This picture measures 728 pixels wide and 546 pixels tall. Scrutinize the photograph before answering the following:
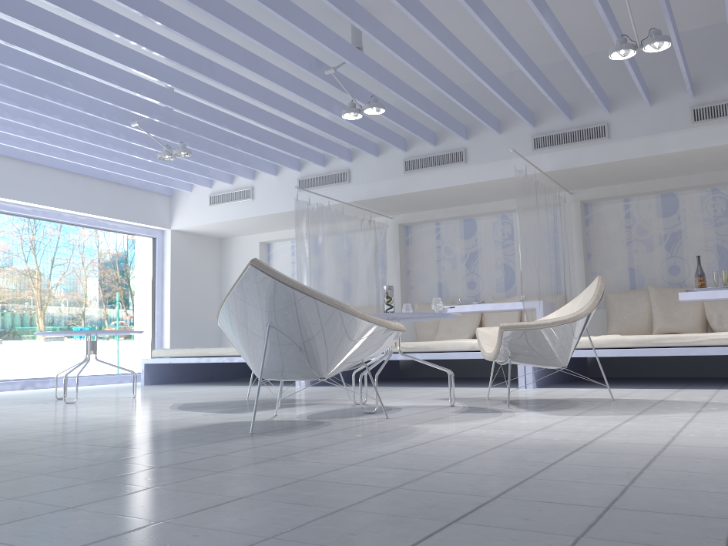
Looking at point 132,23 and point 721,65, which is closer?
point 132,23

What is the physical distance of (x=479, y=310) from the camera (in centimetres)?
659

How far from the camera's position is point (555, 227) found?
22.2 feet

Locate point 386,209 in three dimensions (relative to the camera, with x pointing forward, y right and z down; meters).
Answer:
(8.15, 0.27, -0.76)

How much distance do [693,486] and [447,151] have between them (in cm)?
576

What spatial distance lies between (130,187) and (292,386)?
12.0ft

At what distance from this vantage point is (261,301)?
3055 millimetres

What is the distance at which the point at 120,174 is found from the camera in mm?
7963

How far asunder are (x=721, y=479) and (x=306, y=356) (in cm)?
182

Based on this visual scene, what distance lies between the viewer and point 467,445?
241cm

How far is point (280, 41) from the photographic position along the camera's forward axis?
4879mm

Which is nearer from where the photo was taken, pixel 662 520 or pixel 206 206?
pixel 662 520

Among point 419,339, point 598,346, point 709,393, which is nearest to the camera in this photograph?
point 709,393

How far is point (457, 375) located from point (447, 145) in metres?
2.65

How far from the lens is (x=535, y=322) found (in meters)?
3.76

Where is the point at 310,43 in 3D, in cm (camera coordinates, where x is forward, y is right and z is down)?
(609, -48, -206)

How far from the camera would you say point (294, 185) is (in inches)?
319

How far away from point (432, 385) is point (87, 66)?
3.95 meters

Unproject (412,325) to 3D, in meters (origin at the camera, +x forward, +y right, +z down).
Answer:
(8.28, 0.59, 0.63)

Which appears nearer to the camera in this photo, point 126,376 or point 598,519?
point 598,519

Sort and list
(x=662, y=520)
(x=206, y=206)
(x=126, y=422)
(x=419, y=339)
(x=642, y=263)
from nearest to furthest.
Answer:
(x=662, y=520)
(x=126, y=422)
(x=642, y=263)
(x=419, y=339)
(x=206, y=206)

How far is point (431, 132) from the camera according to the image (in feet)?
23.4

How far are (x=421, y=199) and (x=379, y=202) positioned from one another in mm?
492
